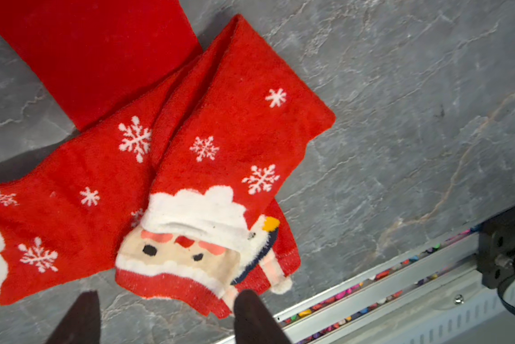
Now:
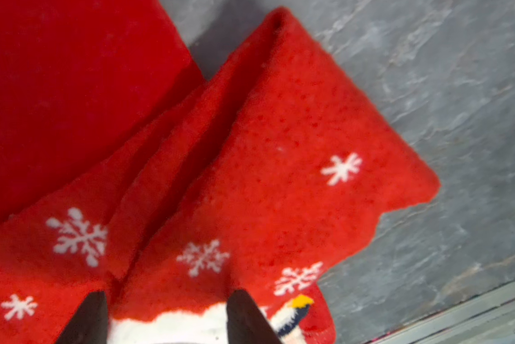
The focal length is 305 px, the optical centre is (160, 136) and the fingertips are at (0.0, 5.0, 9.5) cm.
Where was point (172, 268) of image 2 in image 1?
[187, 154]
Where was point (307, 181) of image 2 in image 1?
[258, 103]
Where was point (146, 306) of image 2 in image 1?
[171, 180]
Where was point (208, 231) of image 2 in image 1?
[207, 130]
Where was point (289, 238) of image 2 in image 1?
[253, 143]
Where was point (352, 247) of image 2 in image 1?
[293, 159]
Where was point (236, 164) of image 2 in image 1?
[220, 86]
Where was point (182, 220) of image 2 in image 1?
[193, 119]
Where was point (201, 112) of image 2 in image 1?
[202, 62]
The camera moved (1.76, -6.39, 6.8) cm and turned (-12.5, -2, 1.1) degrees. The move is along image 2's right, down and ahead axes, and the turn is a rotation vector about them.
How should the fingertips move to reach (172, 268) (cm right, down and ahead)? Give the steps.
In image 1: (187, 154)
Lens distortion: small
Without the rotation = (187, 154) rotated by (12.5, 2, -1.1) degrees = (198, 86)
Shift in y = 86 − 268 = -182 px
Pixels from centre = 86 − 136 = -50 px
Depth = (focal length × move down − pixels from centre × move ahead) / shift = (305 × (-6.39) − (-50) × 6.8) / (-182) = (-1948.95 − (-340)) / (-182) = -1608.95 / (-182) = 8.8 cm
Right of the camera ≈ 0.3 cm
Down from the camera ≈ 3.6 cm
From the fingertips = (right, down, depth) − fingertips = (0.3, 3.6, 8.8) − (0.0, 5.0, 9.5) = (0.3, -1.4, -0.7) cm
Between the fingers? maybe
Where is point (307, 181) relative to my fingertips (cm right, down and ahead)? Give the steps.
In image 1: (258, 103)
Lens distortion: small
Without the rotation = (258, 103) rotated by (12.5, 2, -1.1) degrees = (274, 30)
Shift in y = 30 − 181 = -151 px
Pixels from centre = 30 − 136 = -106 px
Depth = (focal length × move down − pixels from centre × move ahead) / shift = (305 × (-6.39) − (-106) × 6.8) / (-151) = (-1948.95 − (-720.8)) / (-151) = -1228.15 / (-151) = 8.1 cm
Right of the camera = (x − centre x) × depth / focal length = (307 − 160) × 8.1 / 305 = 3.9 cm
Down from the camera = (y − centre y) × depth / focal length = (181 − 136) × 8.1 / 305 = 1.2 cm
From the fingertips = (right, down, depth) − fingertips = (3.9, 1.2, 8.1) − (0.0, 5.0, 9.5) = (3.9, -3.8, -1.4) cm
Between the fingers? no
